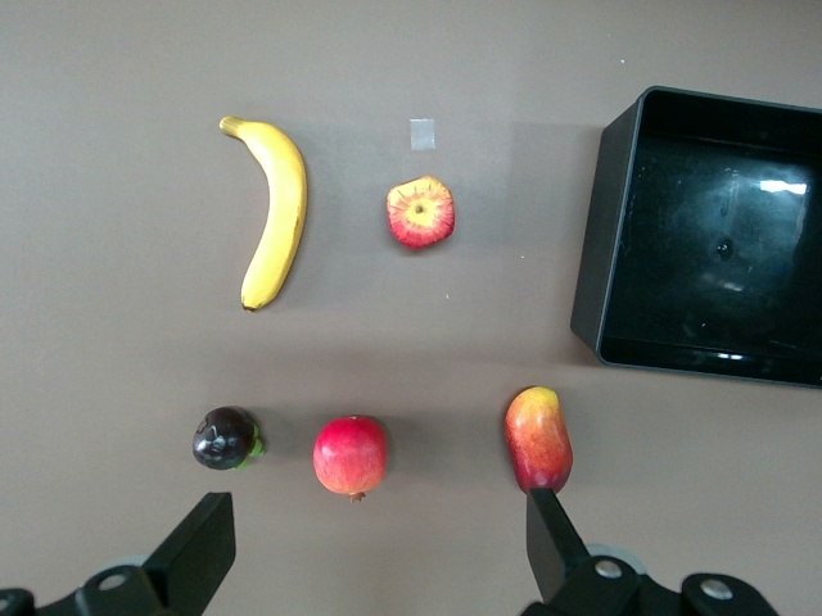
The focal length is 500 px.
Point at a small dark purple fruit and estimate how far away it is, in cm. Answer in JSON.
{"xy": [226, 436], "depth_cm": 49.4}
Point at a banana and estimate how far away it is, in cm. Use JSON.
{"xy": [270, 144], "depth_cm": 47.1}
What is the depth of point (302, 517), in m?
0.56
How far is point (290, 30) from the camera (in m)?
0.48
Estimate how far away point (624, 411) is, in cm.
55.5
